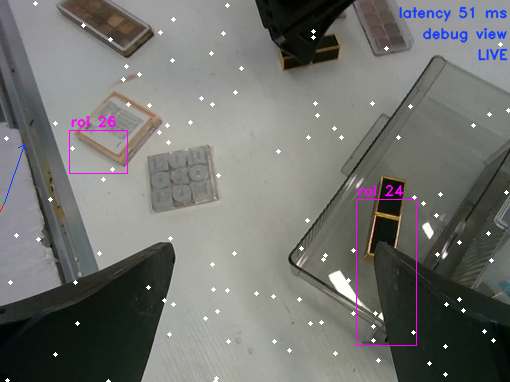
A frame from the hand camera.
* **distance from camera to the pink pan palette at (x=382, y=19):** 18.3 in
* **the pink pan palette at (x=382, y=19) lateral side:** right
